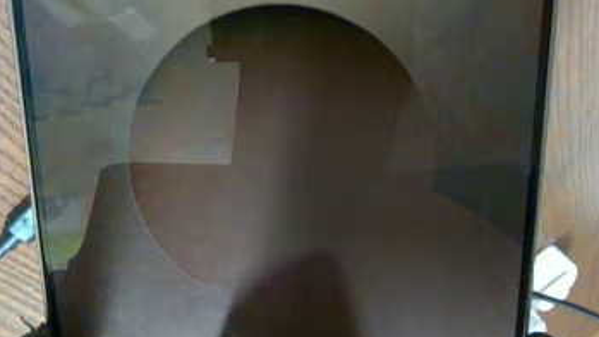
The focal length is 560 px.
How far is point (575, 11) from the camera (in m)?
0.280
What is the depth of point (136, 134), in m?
0.085
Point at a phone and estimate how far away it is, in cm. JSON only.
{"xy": [282, 14], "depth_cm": 8.0}
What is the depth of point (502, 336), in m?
0.092
